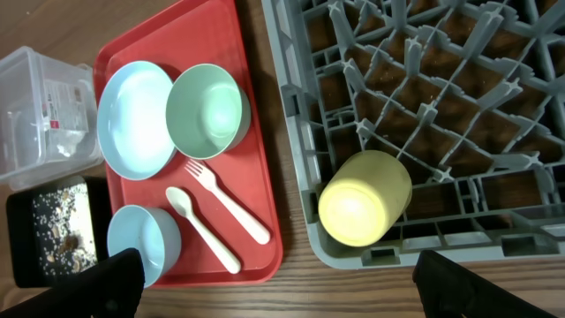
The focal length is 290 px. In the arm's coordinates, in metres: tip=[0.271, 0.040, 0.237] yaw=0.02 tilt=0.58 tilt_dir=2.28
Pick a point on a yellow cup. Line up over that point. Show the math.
Yellow cup: at (365, 197)
Going straight down, the gripper lands at: (349, 205)
Gap right in the picture: about 0.013 m
Gap up in the picture: about 0.008 m
Picture right, in the arm's axes = (cos(yaw), sin(yaw)) = (cos(0.02), sin(0.02)) = (1.000, 0.020)
Picture up, in the arm's axes = (-sin(yaw), cos(yaw)) = (-0.020, 1.000)
Move = gap right * picture right + gap up * picture up = 0.013 * (1.000, 0.020) + 0.008 * (-0.020, 1.000) = (0.013, 0.008) m
Target = tip + move = (0.271, 0.040) + (0.013, 0.008) = (0.284, 0.048) m
Length of the move = sqrt(0.013^2 + 0.008^2) = 0.015 m
Lined up already (within 0.02 m)? 0.015 < 0.02, so yes
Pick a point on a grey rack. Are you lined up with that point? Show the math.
Grey rack: at (422, 79)
Going straight down, the gripper lands at: (349, 205)
Gap right in the picture: about 0.058 m
Gap up in the picture: about 0.119 m
Picture right, in the arm's axes = (cos(yaw), sin(yaw)) = (cos(0.02), sin(0.02)) = (1.000, 0.020)
Picture up, in the arm's axes = (-sin(yaw), cos(yaw)) = (-0.020, 1.000)
Move = gap right * picture right + gap up * picture up = 0.058 * (1.000, 0.020) + 0.119 * (-0.020, 1.000) = (0.056, 0.120) m
Target = tip + move = (0.271, 0.040) + (0.056, 0.120) = (0.327, 0.160) m
Length of the move = sqrt(0.056^2 + 0.120^2) = 0.132 m
Lined up (within 0.02 m)? 0.132 >= 0.02, so no
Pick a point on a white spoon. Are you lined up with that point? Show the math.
White spoon: at (179, 199)
Going straight down, the gripper lands at: (349, 205)
Gap right in the picture: about -0.261 m
Gap up in the picture: about -0.022 m (measured in the arm's xy plane; from this camera angle, the point appears above the landing spot)
Picture right, in the arm's axes = (cos(yaw), sin(yaw)) = (cos(0.02), sin(0.02)) = (1.000, 0.020)
Picture up, in the arm's axes = (-sin(yaw), cos(yaw)) = (-0.020, 1.000)
Move = gap right * picture right + gap up * picture up = -0.261 * (1.000, 0.020) + (-0.022) * (-0.020, 1.000) = (-0.261, -0.027) m
Target = tip + move = (0.271, 0.040) + (-0.261, -0.027) = (0.010, 0.013) m
Length of the move = sqrt((-0.261)^2 + (-0.027)^2) = 0.262 m
Lined up (within 0.02 m)? 0.262 >= 0.02, so no
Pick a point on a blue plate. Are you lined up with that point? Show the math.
Blue plate: at (136, 144)
Going straight down, the gripper lands at: (349, 205)
Gap right in the picture: about -0.361 m
Gap up in the picture: about 0.061 m
Picture right, in the arm's axes = (cos(yaw), sin(yaw)) = (cos(0.02), sin(0.02)) = (1.000, 0.020)
Picture up, in the arm's axes = (-sin(yaw), cos(yaw)) = (-0.020, 1.000)
Move = gap right * picture right + gap up * picture up = -0.361 * (1.000, 0.020) + 0.061 * (-0.020, 1.000) = (-0.362, 0.054) m
Target = tip + move = (0.271, 0.040) + (-0.362, 0.054) = (-0.091, 0.094) m
Length of the move = sqrt((-0.362)^2 + 0.054^2) = 0.366 m
Lined up (within 0.02 m)? 0.366 >= 0.02, so no
